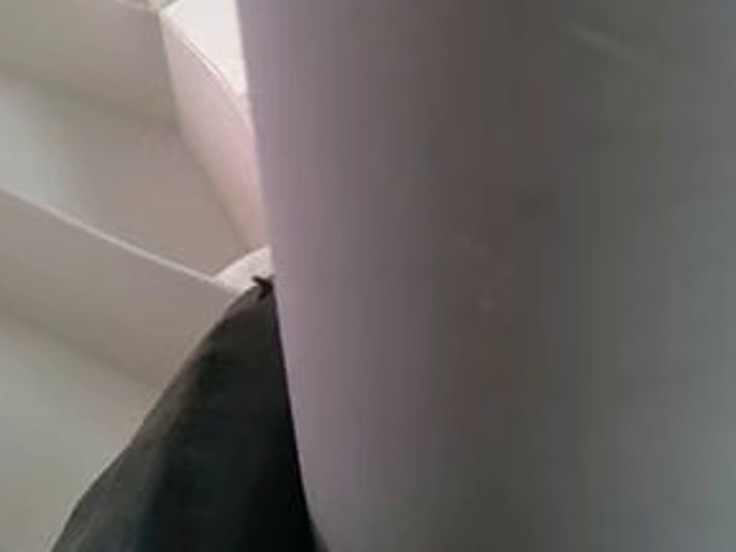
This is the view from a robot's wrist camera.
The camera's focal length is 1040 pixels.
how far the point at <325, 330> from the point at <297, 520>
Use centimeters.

1.4 centimeters

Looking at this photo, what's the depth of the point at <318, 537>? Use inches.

2.5 inches

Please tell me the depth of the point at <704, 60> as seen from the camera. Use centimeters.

4.7 centimeters

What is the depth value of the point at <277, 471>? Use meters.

0.063 meters

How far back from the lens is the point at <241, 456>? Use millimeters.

64 millimeters

